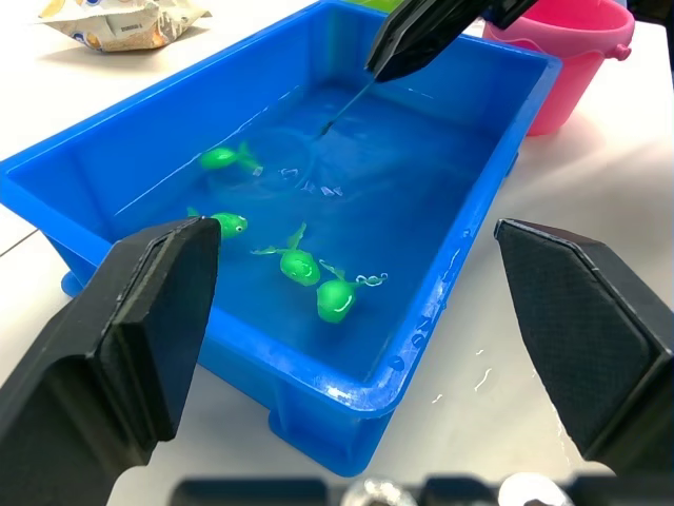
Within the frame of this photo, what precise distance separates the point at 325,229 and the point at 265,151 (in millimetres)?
89

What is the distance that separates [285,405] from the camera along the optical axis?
6.12 inches

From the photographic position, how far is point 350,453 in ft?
0.56

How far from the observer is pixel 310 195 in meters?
0.28

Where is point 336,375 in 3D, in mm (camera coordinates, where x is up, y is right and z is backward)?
(-38, 1, -127)

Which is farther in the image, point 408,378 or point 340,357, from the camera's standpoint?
point 340,357

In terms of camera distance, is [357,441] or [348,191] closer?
[357,441]

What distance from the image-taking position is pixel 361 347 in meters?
0.21

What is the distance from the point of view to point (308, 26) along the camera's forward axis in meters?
0.33

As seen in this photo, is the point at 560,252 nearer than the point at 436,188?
Yes

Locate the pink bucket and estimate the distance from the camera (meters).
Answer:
(568, 52), 0.309 meters

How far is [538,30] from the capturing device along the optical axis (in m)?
0.30

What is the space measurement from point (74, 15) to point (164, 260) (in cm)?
47.8

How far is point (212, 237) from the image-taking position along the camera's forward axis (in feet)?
0.30

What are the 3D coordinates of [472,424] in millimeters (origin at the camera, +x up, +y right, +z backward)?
(-84, 67, -199)

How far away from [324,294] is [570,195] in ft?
0.79

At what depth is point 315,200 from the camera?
278mm

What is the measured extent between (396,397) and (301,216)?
161mm
